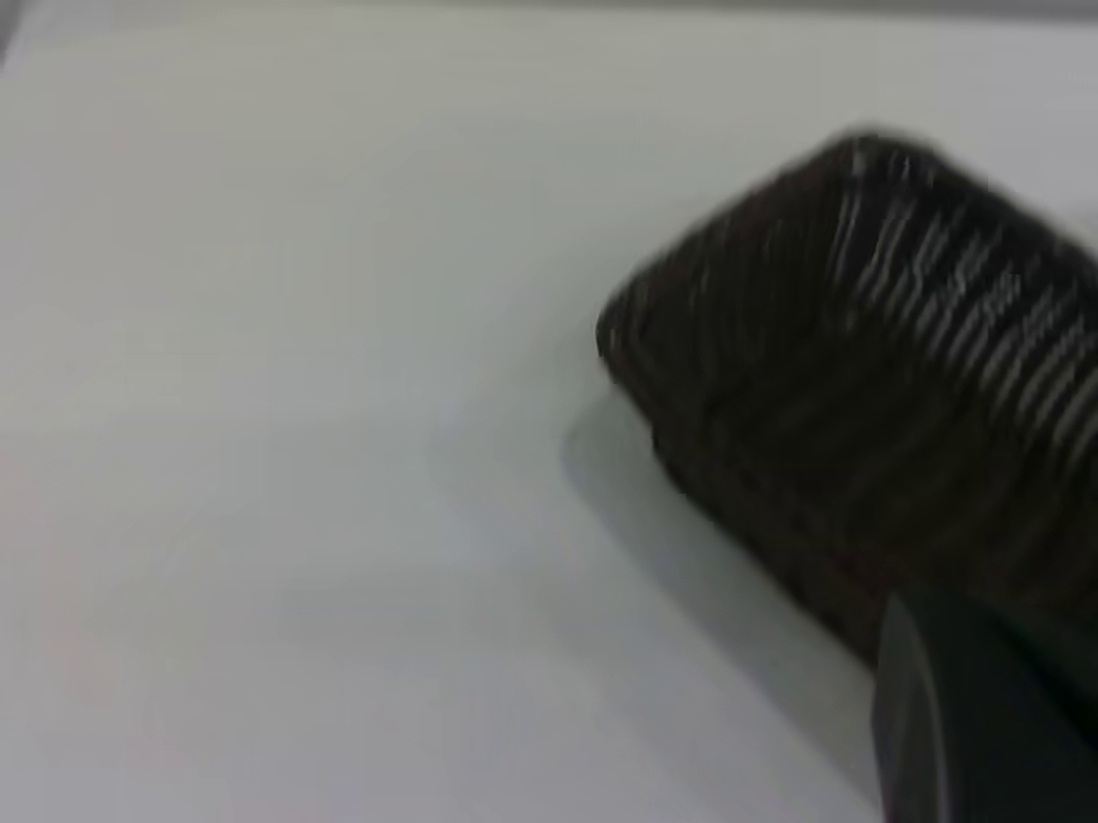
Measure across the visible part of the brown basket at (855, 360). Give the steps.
Physical span ~ 19.8 cm
Edge pixels: (757, 553), (1059, 237)
Apparent span = sqrt((1059 - 757)**2 + (553 - 237)**2) = 437 px
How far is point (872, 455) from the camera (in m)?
0.512
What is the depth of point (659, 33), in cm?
68.5
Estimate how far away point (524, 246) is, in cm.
57.8
